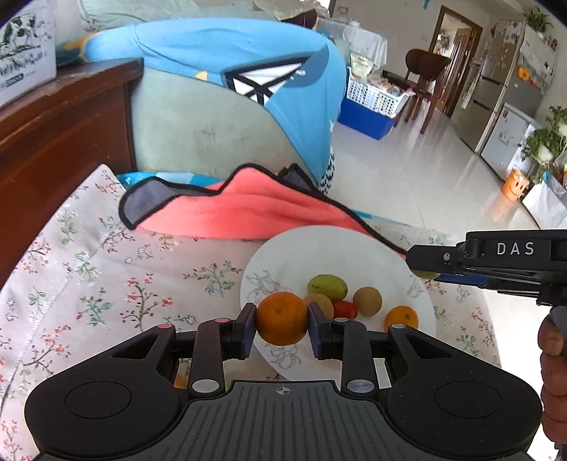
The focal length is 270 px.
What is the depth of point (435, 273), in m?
0.150
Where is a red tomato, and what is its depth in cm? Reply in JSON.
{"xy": [345, 309], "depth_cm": 23.3}
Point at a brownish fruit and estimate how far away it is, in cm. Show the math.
Position in the image: (367, 301)
Edge pixels: (357, 307), (380, 293)
Span in the image = sqrt((380 - 357)^2 + (307 - 293)^2) = 27 px
Real span: about 2.6 cm
Depth = focal length * real span / span in the image = 270 * 2.6 / 27 = 26.0 cm
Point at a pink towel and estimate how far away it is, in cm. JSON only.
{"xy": [241, 209], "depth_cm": 29.6}
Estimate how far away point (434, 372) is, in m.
0.060
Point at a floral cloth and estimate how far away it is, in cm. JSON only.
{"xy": [106, 265], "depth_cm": 23.9}
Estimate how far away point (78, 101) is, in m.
0.196
